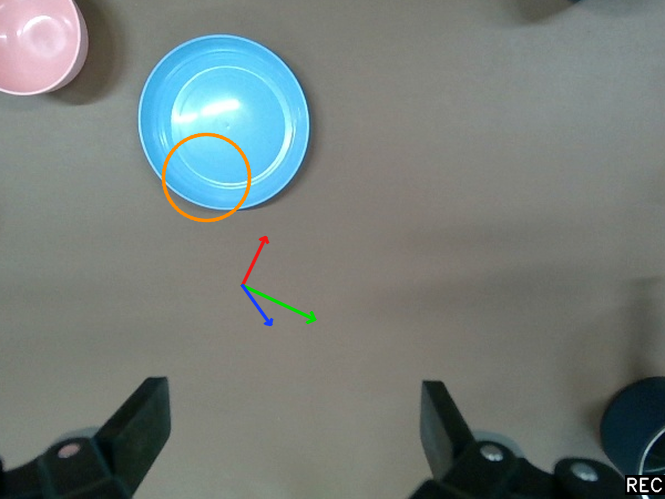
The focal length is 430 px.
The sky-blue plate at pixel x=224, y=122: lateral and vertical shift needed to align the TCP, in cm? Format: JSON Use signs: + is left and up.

{"left_cm": 11.0, "up_cm": 15.2}

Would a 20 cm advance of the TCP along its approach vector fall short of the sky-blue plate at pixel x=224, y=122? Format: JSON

{"result": true}

